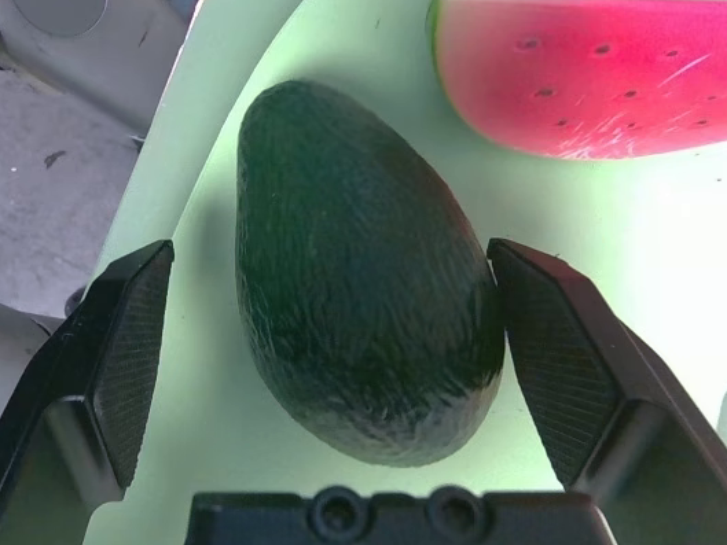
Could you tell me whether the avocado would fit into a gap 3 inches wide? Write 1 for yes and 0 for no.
1
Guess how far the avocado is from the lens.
4.1 inches
